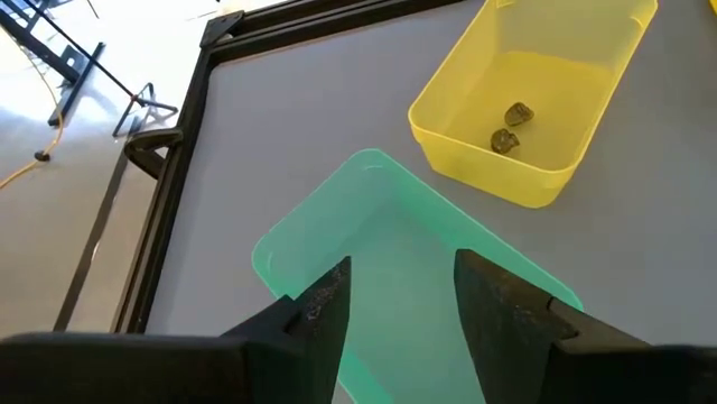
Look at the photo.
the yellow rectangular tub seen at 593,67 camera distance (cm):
33.2
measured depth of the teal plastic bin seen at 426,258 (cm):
29.1
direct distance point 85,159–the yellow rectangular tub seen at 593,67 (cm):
230.5
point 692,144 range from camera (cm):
27.7
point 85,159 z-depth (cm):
190.6
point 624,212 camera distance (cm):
26.7
